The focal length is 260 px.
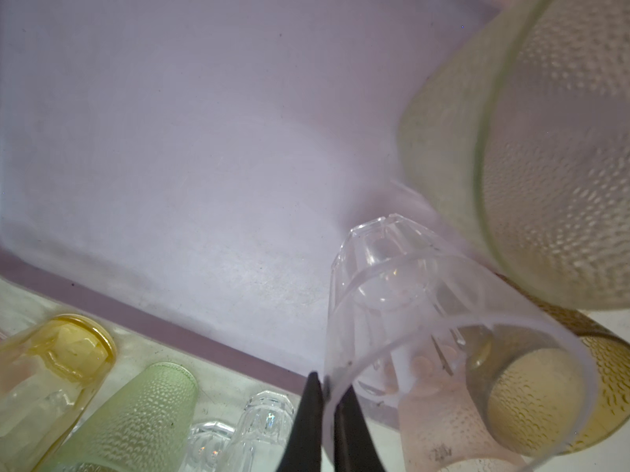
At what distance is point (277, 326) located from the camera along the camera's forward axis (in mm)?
211

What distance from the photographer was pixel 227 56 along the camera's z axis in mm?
150

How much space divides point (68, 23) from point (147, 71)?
0.143ft

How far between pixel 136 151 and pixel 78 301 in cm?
11.8

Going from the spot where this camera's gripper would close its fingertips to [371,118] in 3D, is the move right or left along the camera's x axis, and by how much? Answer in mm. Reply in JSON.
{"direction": "right", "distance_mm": 28}

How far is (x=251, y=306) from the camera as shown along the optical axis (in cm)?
20.5

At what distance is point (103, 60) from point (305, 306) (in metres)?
0.187

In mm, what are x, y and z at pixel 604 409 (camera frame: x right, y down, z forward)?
(147, 82, 126)

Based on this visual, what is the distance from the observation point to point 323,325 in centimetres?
20.7

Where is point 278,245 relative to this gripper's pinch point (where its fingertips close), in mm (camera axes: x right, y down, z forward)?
(-31, -45, 91)

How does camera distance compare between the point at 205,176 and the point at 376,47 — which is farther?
the point at 205,176

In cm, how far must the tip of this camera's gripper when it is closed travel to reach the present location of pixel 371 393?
12.8

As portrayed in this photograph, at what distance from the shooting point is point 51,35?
0.152 m

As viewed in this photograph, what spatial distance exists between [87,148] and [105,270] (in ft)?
0.265

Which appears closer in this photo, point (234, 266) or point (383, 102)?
point (383, 102)

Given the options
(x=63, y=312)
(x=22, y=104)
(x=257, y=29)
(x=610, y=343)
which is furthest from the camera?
(x=63, y=312)

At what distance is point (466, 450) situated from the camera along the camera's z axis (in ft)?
0.459

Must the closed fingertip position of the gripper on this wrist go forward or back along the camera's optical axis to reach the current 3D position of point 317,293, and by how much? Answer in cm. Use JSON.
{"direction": "forward", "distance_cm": 10.3}

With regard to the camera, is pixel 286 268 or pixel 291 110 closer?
pixel 291 110

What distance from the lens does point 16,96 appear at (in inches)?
6.44

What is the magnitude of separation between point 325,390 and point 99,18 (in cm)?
20.6

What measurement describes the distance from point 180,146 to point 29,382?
6.42 inches

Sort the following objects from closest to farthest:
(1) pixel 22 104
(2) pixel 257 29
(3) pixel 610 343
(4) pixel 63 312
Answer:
(3) pixel 610 343 → (2) pixel 257 29 → (1) pixel 22 104 → (4) pixel 63 312

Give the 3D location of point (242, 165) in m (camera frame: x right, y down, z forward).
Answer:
(-0.045, -0.041, 0.168)

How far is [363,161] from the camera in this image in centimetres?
16.3

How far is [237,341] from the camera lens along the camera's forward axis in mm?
218

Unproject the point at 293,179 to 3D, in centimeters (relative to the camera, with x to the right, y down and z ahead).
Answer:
(-1.3, -3.3, 16.9)
